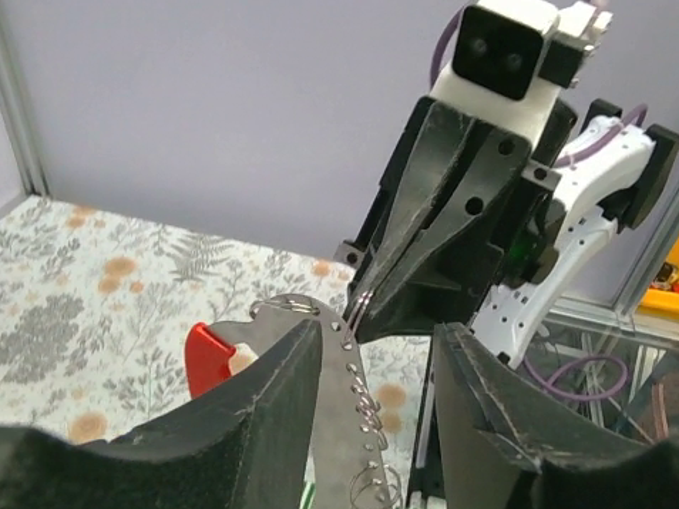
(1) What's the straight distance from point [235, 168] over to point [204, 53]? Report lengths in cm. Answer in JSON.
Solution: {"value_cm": 18.2}
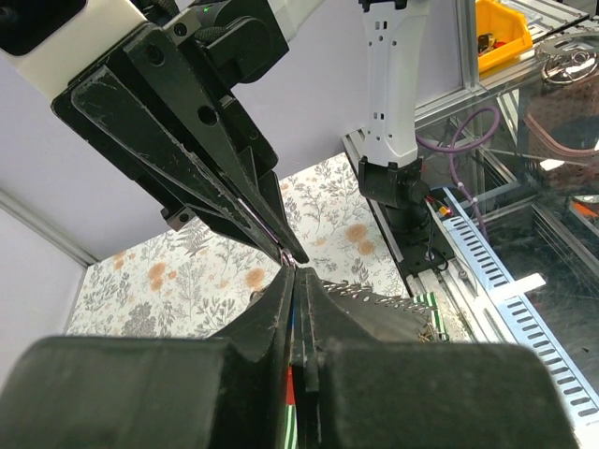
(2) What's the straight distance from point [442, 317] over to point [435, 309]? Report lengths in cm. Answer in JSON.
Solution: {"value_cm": 1.4}
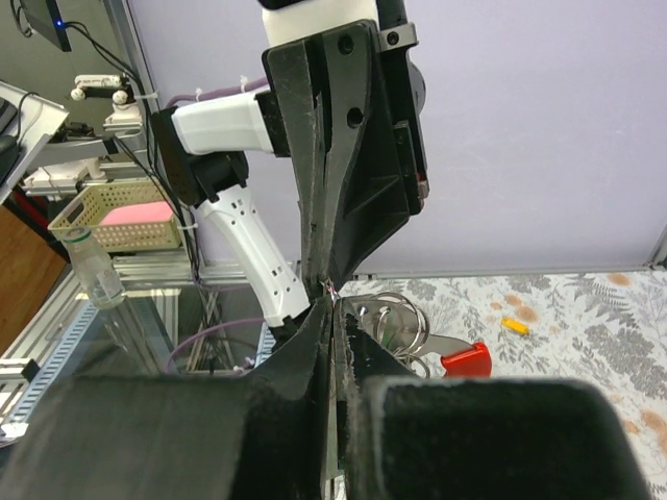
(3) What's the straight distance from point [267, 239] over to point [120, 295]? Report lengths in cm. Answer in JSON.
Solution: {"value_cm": 43.4}
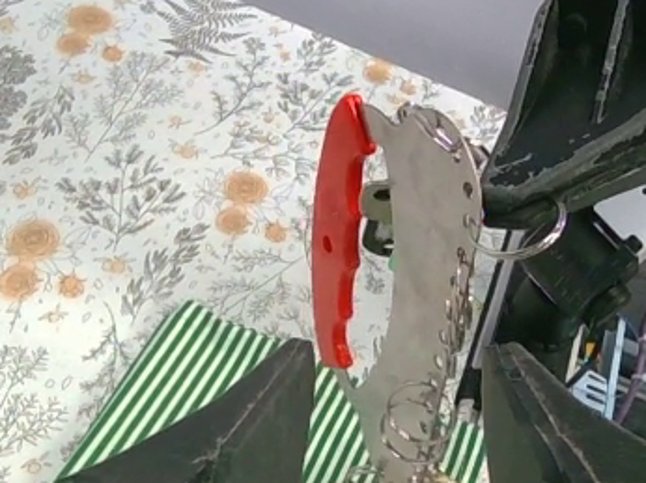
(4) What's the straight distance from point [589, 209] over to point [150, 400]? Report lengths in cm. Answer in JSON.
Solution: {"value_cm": 35.1}
